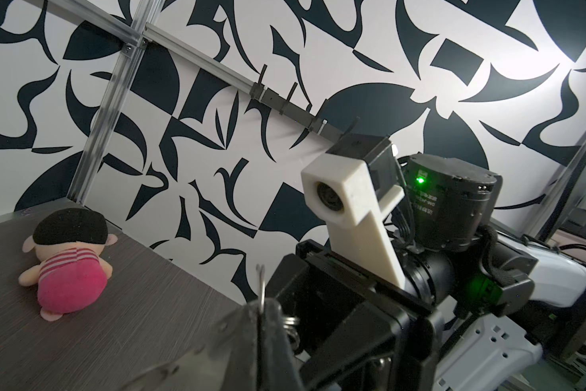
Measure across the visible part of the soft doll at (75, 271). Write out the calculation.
Actual span ≈ 17.0 cm
Endpoints: (41, 221), (95, 300)
Span in pixels = sqrt((95 - 41)^2 + (300 - 221)^2) = 96 px
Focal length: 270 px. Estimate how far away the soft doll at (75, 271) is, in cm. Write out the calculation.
Distance = focal length * actual span / span in pixels = 270 * 17.0 / 96 = 47.8 cm
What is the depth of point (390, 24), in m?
0.603
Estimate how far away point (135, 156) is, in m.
0.711
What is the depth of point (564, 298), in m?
0.318
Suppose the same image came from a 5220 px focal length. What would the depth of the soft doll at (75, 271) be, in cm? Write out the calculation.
Distance = focal length * actual span / span in pixels = 5220 * 17.0 / 96 = 924.4 cm
